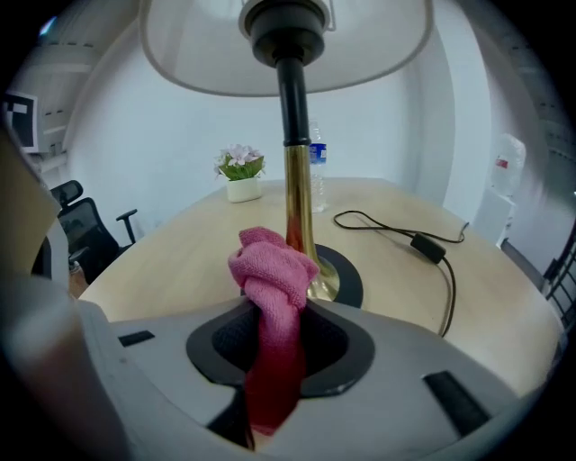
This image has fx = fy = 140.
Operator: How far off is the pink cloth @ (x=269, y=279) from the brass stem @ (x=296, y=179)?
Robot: 0.067 m.
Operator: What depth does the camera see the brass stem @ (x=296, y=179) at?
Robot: 0.084 m.
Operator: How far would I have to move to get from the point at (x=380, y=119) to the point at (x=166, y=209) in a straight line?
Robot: 1.739 m.
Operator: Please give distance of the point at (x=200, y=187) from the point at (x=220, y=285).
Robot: 0.958 m.
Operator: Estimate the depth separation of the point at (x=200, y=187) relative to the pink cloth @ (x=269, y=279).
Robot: 0.791 m.
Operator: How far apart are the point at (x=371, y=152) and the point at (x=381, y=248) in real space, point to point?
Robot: 0.775 m.
